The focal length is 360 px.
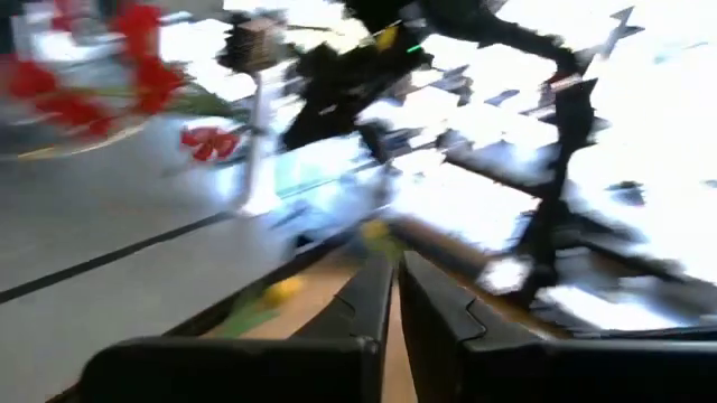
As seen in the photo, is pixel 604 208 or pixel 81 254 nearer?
pixel 604 208

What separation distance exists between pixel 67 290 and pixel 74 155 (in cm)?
151.1

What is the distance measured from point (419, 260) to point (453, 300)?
26mm

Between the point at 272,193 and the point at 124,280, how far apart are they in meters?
1.304

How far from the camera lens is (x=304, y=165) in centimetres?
345.4

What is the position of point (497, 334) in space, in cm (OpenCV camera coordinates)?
(2.3, 2.2, 6.1)

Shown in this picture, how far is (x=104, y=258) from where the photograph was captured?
1.754 m

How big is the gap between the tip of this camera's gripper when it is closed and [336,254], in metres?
0.609

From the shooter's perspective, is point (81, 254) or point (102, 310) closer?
point (102, 310)

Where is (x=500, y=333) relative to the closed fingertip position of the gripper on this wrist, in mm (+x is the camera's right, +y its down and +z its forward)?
(13, 3, -48)

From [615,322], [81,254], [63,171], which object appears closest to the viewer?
[615,322]

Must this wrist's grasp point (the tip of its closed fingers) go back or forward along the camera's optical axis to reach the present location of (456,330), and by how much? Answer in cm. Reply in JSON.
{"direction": "back", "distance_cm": 4.7}

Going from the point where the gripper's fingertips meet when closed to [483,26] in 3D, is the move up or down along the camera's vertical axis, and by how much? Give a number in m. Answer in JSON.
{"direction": "up", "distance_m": 0.228}

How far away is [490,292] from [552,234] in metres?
0.166

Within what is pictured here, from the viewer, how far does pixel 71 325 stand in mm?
1376

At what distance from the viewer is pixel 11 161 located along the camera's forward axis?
2299 mm

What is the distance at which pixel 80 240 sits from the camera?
71.69 inches

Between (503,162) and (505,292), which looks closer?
(505,292)

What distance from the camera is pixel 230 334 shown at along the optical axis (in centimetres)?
49.4

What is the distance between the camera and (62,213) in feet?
6.456

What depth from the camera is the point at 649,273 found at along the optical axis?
35.87 inches

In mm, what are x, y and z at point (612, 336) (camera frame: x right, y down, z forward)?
(447, 234, 640)

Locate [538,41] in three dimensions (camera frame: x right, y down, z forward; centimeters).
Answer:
(22.5, -20.9, 45.9)

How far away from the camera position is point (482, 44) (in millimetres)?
432

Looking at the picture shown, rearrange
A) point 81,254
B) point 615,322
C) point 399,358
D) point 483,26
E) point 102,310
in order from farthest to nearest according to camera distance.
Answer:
point 81,254 > point 102,310 > point 615,322 > point 399,358 > point 483,26

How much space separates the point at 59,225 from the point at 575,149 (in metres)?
2.337

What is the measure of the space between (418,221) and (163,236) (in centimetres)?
165.7
